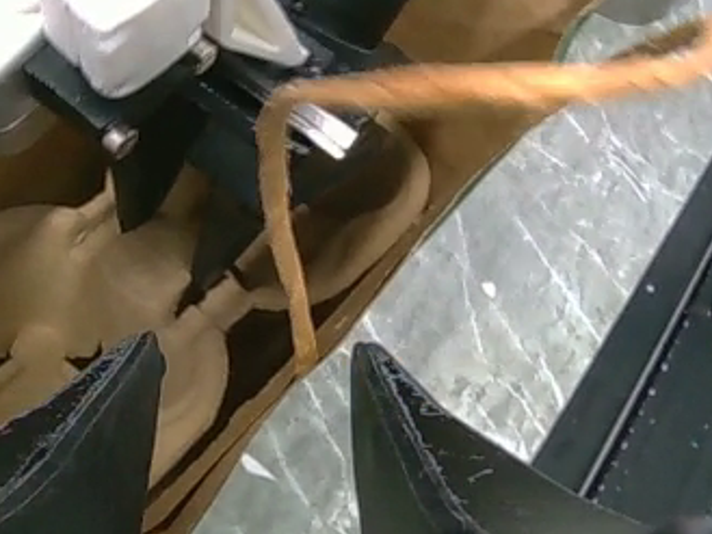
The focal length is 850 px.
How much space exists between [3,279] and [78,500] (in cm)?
20.6

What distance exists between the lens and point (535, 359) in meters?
0.49

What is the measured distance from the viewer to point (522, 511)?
0.08 metres

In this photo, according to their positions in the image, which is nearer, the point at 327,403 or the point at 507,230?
the point at 327,403

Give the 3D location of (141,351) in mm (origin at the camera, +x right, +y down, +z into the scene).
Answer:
(-35, 14, 135)

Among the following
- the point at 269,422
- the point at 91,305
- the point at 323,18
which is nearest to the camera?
the point at 323,18

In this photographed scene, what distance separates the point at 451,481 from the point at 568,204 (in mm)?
489

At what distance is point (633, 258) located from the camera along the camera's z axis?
0.55 m

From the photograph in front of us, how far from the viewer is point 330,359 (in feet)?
1.48

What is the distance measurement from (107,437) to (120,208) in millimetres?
163

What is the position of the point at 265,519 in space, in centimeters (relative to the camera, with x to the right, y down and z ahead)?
(-4.4, 12.1, 40.5)

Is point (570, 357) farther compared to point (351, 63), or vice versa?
point (570, 357)

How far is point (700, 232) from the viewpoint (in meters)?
0.58

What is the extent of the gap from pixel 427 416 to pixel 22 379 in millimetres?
215

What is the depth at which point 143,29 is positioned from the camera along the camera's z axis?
12.3 centimetres

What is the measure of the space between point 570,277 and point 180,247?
1.006 feet

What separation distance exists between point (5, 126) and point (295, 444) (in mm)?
314

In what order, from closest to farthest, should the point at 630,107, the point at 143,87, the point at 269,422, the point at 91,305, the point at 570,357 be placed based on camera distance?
1. the point at 143,87
2. the point at 91,305
3. the point at 269,422
4. the point at 570,357
5. the point at 630,107

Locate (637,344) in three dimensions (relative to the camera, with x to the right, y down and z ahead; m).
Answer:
(0.168, 0.047, 0.524)

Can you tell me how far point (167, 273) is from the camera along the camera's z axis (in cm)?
28.8

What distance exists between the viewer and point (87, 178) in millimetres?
312

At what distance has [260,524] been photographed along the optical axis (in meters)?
0.40

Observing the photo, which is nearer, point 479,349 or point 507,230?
point 479,349
